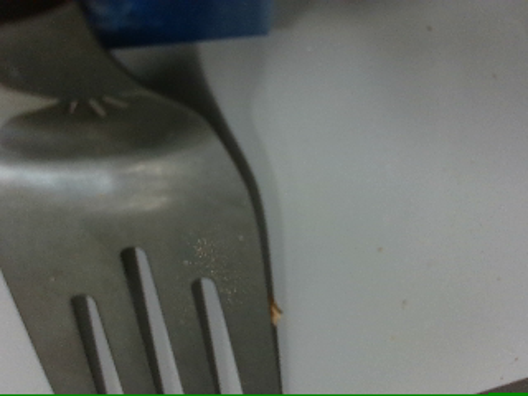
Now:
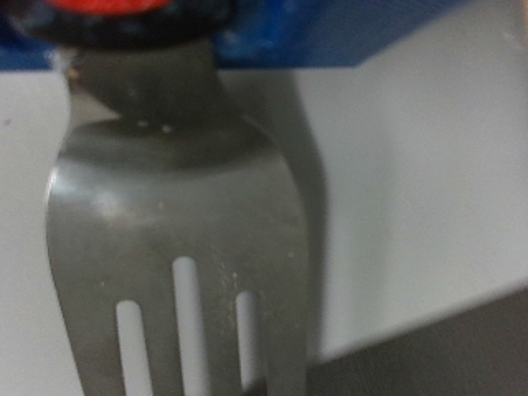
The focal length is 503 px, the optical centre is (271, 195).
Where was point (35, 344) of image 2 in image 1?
out of view
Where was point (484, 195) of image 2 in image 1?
[515, 265]
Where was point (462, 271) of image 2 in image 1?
[484, 349]
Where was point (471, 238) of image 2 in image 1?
[496, 312]
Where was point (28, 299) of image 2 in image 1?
out of view
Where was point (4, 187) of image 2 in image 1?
out of view
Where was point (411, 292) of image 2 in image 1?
[423, 369]
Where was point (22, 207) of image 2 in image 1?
out of view
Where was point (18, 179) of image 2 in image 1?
out of view
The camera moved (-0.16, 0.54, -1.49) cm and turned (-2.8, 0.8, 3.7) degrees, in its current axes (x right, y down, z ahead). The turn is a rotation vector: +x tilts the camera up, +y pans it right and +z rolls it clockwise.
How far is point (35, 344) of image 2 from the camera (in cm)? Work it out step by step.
Same point in image 1: out of view, so can't triangulate
Depth by eye ≈ 11.7 cm
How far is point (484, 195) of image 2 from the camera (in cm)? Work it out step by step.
Same point in image 1: (515, 265)
Lens distortion: small
With the camera's turn undone = (515, 265) rotated by (2.8, -0.8, -3.7) degrees = (508, 224)
Shift in y = 224 - 195 = 29 px
Pixels from centre = 224 - 195 = 29 px
Depth = (focal length × move down - pixels from centre × move ahead) / shift = (503 × 0.54 - 29 × (-1.49)) / 29 = (271.62 - (-43.21)) / 29 = 314.83 / 29 = 10.9 cm
